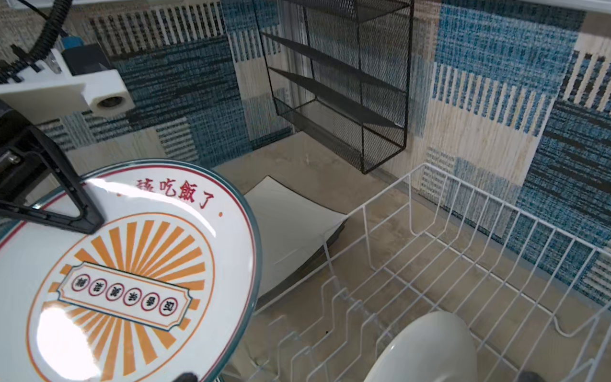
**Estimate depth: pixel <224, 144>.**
91.3 cm.

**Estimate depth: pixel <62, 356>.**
24.0 cm.

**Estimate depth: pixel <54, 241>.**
28.8 cm.

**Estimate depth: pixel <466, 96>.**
53.3 cm.

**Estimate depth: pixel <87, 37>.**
67.2 cm.

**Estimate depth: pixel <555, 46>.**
39.7 cm.

